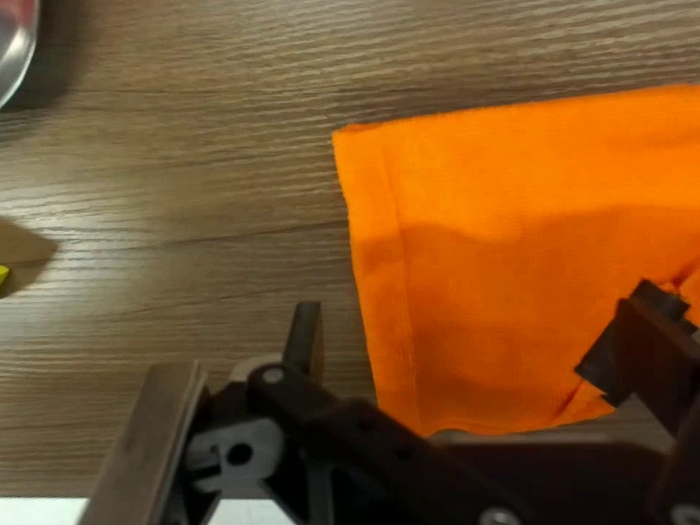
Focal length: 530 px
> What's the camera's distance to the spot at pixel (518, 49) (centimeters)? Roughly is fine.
21 centimeters
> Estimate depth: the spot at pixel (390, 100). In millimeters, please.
223 millimeters
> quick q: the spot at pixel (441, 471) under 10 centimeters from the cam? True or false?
true
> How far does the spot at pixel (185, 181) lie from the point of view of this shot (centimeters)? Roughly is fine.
25 centimeters
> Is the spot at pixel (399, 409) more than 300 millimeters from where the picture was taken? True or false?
false
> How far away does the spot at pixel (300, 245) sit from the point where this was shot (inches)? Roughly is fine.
10 inches
